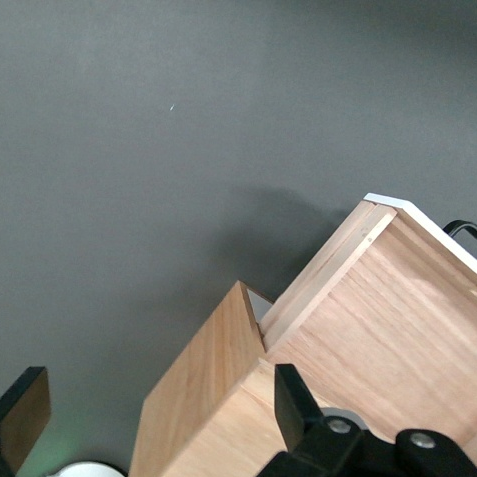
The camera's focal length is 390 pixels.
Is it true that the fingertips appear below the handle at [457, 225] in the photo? Yes.
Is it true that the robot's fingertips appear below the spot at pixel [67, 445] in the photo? No.
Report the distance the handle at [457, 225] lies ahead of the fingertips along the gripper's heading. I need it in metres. The handle at [457, 225] is 0.236m ahead.
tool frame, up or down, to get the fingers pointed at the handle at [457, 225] Move the gripper up.
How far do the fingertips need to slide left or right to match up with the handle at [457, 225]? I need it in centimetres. Approximately 28.6cm to the right.
